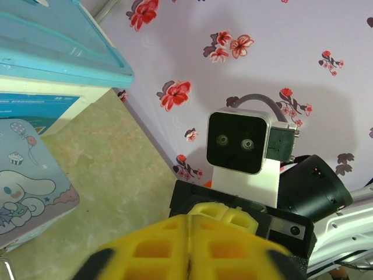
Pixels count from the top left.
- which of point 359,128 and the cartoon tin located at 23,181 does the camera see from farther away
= point 359,128
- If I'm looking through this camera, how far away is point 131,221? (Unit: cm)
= 42.9
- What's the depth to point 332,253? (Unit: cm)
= 35.5
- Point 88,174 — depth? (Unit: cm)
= 41.8
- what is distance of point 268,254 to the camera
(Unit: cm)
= 6.1
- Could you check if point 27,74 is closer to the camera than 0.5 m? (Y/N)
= Y
